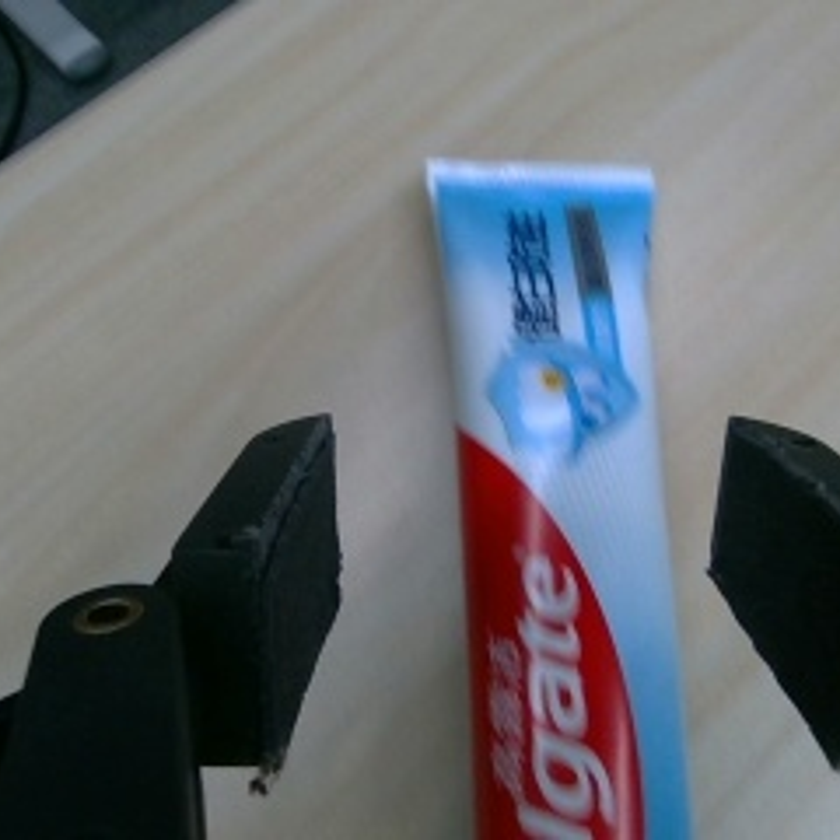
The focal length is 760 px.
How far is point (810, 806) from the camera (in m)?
0.151
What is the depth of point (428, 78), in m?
0.218
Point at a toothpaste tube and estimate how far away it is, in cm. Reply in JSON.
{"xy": [540, 225], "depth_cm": 17.4}
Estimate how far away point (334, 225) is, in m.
0.202
